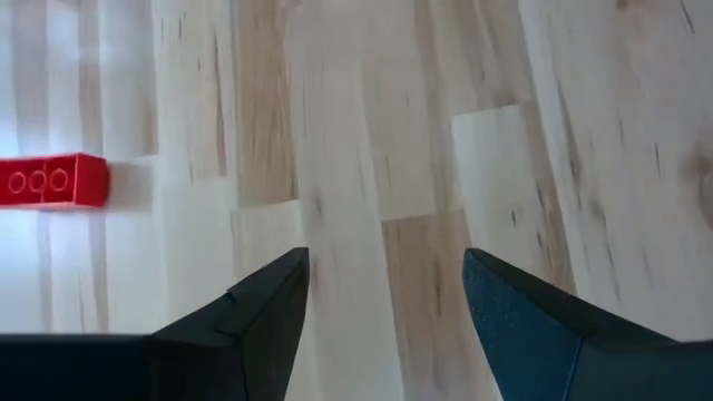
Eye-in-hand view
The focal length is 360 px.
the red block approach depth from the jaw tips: 0.113 meters
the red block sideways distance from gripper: left 0.194 meters
